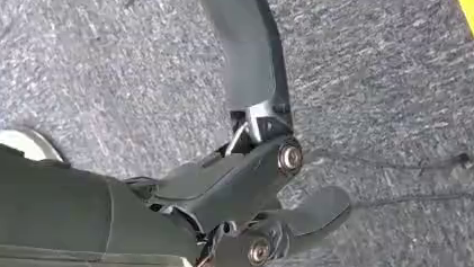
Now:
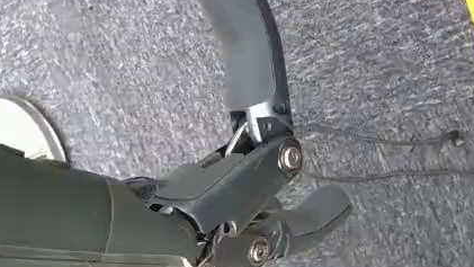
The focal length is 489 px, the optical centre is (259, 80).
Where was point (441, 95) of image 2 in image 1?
[448, 117]
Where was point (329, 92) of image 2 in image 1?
[335, 118]
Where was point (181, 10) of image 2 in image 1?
[187, 39]
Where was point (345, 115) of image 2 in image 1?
[352, 140]
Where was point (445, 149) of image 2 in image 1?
[454, 172]
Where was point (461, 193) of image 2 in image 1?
[472, 217]
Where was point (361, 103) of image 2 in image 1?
[368, 127]
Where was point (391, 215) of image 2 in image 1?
[402, 241]
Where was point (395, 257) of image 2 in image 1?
out of view
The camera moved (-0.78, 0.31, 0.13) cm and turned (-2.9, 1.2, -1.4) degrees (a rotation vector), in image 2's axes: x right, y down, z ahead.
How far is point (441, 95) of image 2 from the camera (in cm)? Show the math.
Same point in image 1: (448, 117)
Lens distortion: small
Without the rotation = (448, 117) rotated by (2.9, -1.2, 1.4) degrees = (435, 96)
Parallax in x = 435 - 441 = -6 px, too small to triangulate
Depth ≈ 65.0 cm
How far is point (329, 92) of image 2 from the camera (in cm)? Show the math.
Same point in image 1: (335, 118)
Lens distortion: small
Without the rotation = (335, 118) rotated by (2.9, -1.2, 1.4) degrees = (324, 95)
Parallax in x = 324 - 329 = -5 px, too small to triangulate
Depth ≈ 73.4 cm
